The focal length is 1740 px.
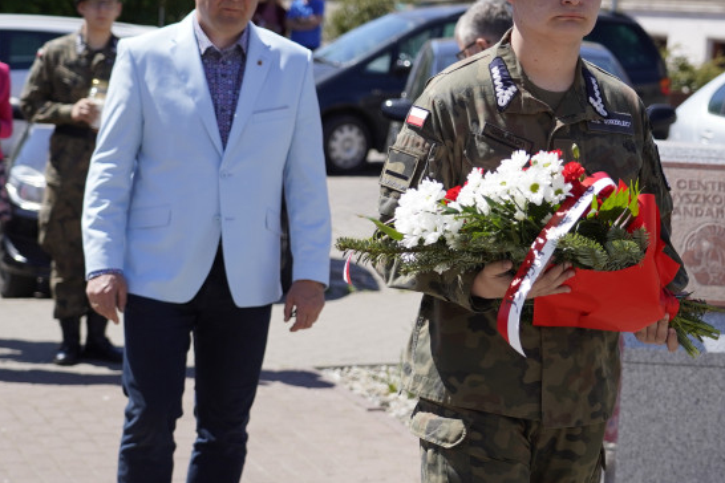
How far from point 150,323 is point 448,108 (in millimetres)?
1540

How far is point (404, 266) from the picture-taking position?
386 cm

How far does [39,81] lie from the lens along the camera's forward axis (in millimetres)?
9058

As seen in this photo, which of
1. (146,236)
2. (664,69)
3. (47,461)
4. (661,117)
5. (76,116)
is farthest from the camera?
(664,69)

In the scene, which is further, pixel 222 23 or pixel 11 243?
pixel 11 243

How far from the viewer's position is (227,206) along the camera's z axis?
5.25 m

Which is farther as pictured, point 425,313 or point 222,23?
point 222,23

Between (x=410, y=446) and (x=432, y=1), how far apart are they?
4340 centimetres

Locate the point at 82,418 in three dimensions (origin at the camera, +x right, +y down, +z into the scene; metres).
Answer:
(-1.26, 0.80, 7.94)

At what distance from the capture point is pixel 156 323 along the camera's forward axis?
523 centimetres

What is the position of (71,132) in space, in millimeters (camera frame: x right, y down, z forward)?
(-1478, -557, 8908)

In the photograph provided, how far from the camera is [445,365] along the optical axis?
4034 mm

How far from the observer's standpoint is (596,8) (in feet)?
13.2

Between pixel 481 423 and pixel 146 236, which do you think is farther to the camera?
pixel 146 236

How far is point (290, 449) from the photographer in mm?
7519

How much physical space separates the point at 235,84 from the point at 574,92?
1.55m

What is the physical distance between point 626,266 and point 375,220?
577mm

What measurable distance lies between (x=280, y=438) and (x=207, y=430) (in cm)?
233

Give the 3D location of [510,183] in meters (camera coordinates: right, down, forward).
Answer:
(0.32, -0.12, 3.74)

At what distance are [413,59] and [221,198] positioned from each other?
1421cm

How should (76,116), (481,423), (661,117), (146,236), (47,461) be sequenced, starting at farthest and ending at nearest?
(661,117) > (76,116) > (47,461) > (146,236) > (481,423)

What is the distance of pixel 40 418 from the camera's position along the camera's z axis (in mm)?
7902

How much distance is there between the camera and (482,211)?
375 cm
